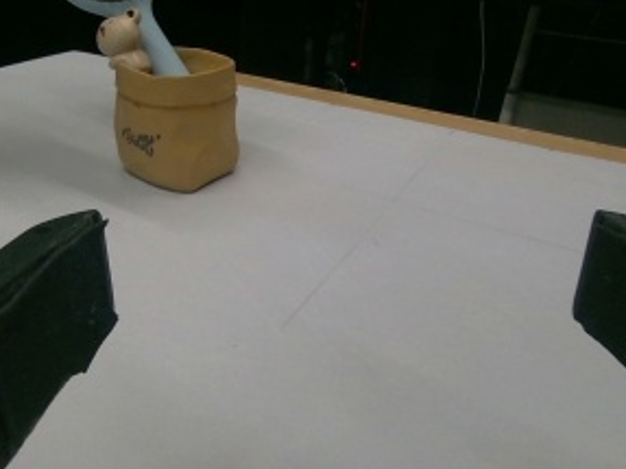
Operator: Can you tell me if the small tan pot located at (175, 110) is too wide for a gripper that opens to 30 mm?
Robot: yep
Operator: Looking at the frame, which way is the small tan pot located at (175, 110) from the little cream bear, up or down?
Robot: down
